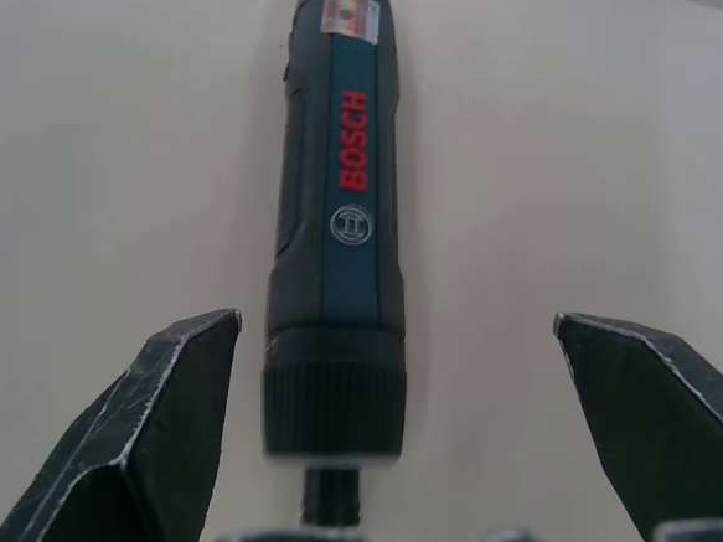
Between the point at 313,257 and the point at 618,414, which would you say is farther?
the point at 313,257

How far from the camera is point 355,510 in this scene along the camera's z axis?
11.6cm

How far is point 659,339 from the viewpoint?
0.073 metres

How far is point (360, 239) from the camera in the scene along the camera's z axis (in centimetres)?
12.9

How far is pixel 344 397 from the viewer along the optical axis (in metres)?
0.112

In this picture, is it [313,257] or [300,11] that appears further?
[300,11]

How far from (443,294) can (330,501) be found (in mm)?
66

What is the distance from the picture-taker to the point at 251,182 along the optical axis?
0.559 feet

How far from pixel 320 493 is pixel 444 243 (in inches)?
3.25

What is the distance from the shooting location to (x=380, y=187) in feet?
0.451

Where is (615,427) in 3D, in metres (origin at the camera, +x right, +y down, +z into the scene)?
(0.043, 0.026, 0.081)

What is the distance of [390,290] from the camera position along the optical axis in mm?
126

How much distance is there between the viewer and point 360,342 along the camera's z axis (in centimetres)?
11.7

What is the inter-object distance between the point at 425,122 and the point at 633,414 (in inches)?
5.06

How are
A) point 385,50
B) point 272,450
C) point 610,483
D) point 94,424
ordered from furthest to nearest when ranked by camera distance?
1. point 385,50
2. point 272,450
3. point 610,483
4. point 94,424

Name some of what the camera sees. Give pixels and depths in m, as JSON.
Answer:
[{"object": "electric screwdriver", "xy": [336, 236], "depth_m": 0.129}]

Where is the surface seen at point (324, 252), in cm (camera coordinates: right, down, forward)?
(-0.9, -0.5, 12.7)

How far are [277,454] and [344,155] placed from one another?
81mm
